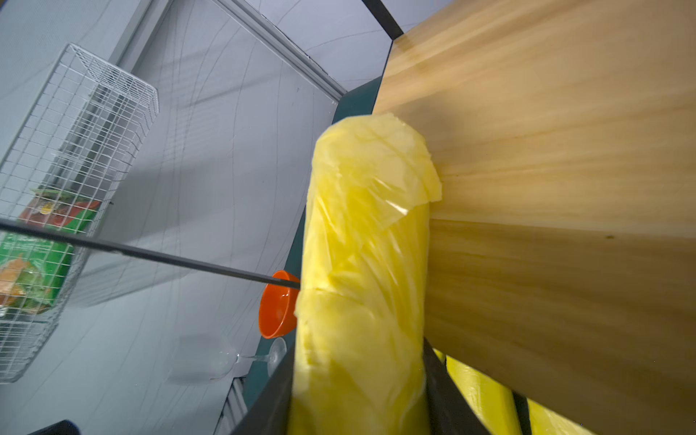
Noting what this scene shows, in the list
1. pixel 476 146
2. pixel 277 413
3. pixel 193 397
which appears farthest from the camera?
pixel 193 397

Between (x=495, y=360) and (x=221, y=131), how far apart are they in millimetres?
591

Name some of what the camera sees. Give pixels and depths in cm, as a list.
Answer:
- yellow roll (365, 245): 7.5 cm

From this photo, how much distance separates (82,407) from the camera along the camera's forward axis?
1.421ft

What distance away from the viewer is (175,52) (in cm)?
46.8

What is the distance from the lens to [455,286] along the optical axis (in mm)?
103

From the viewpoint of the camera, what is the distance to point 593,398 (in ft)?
0.22

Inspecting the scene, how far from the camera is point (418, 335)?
74mm

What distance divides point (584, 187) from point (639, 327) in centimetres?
4.1

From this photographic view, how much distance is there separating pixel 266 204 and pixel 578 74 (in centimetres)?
58.2

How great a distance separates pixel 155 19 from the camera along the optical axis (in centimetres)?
43.1

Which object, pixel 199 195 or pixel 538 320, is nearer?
pixel 538 320

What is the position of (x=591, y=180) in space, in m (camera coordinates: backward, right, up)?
(-0.082, 0.080, 0.011)

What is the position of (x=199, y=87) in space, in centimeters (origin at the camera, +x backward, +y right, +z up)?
(-49.6, -31.1, 24.1)

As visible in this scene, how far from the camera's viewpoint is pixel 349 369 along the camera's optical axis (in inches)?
2.48

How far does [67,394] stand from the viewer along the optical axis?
1.380ft

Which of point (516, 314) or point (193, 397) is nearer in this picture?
point (516, 314)
